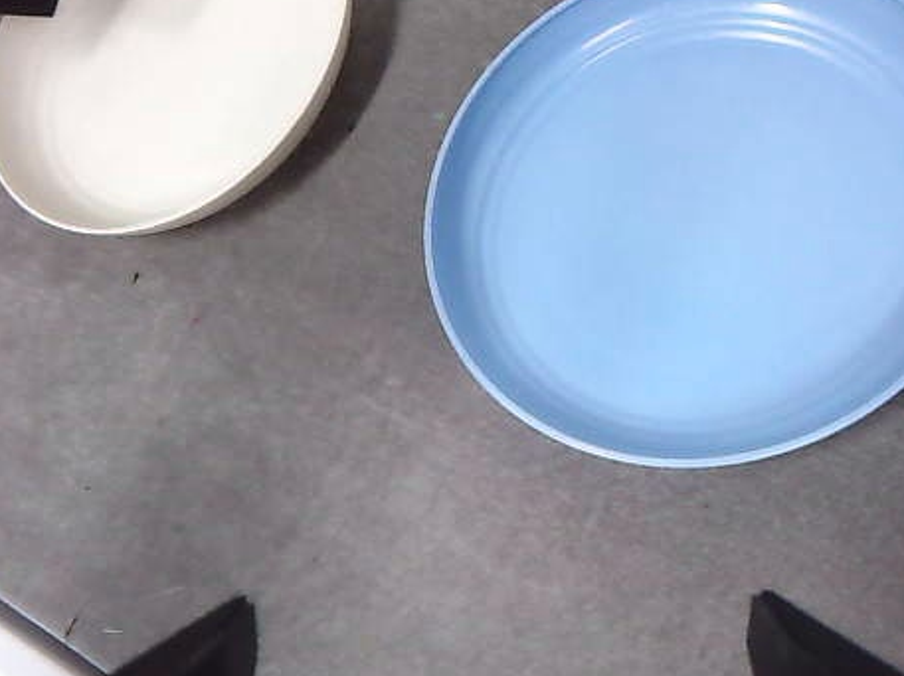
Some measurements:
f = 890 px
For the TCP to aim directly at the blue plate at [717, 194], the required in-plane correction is 0.080 metres right and 0.026 metres up.
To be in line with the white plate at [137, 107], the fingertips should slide 0.176 metres left.
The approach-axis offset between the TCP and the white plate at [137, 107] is 0.352 metres.
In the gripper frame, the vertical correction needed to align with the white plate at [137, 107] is 0.052 metres up.
